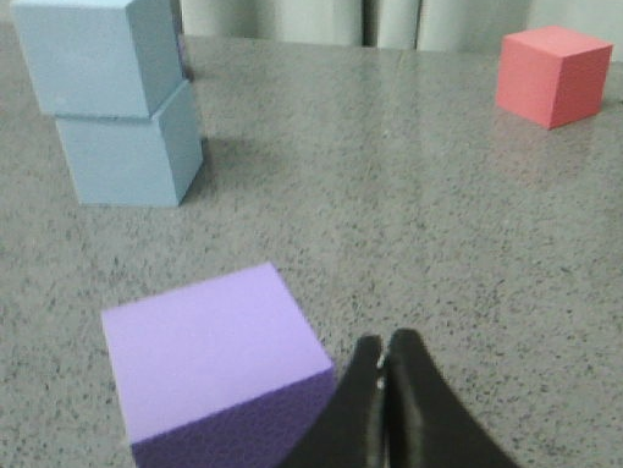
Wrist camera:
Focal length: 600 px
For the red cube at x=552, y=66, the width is 8 cm.
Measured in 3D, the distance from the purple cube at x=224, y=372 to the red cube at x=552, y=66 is 36 cm.
